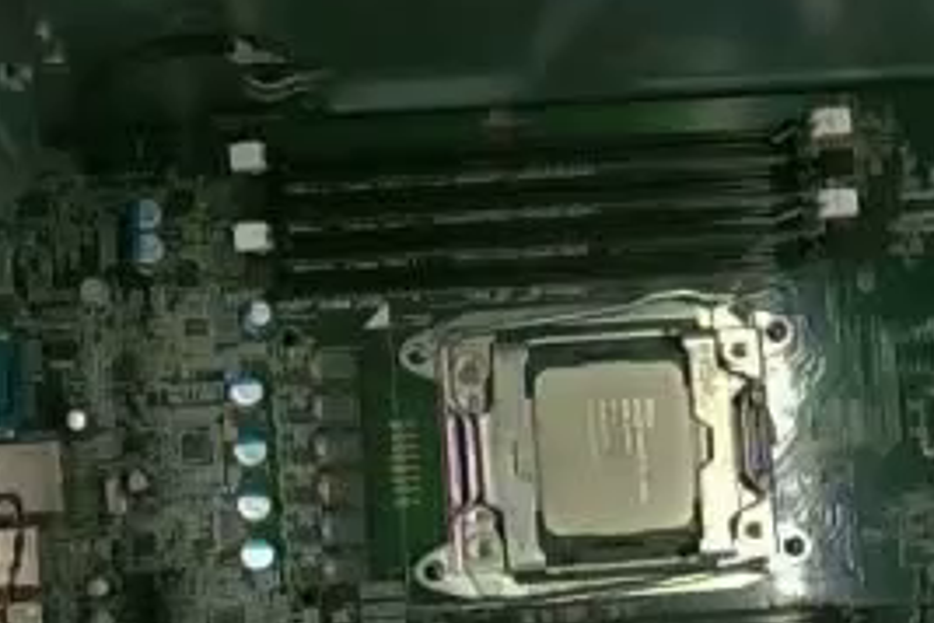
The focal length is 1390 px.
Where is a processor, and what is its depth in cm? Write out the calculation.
Location: (613, 435)
Endpoints: (615, 362), (615, 537)
Span in pixels = 537 - 362 = 175 px
Real span ≈ 4.5 cm
Depth = focal length * real span / span in pixels = 1390 * 4.5 / 175 = 35.7 cm
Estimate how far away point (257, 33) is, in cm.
30.5
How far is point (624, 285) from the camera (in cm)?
36.0
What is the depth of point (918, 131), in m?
0.37
